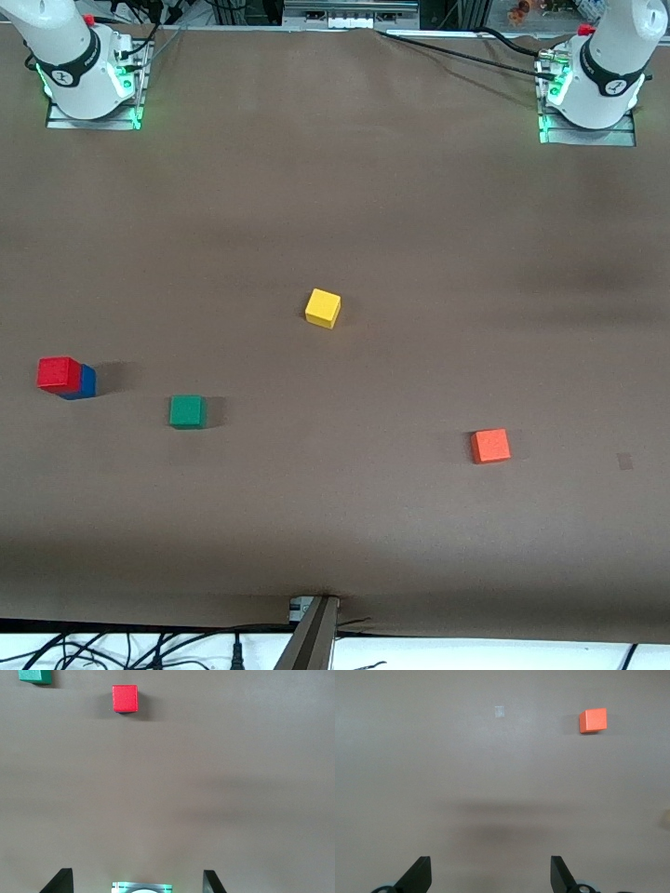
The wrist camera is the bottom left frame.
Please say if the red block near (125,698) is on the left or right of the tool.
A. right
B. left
B. left
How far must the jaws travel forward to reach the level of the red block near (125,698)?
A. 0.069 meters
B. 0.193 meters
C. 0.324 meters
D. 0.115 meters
C. 0.324 meters
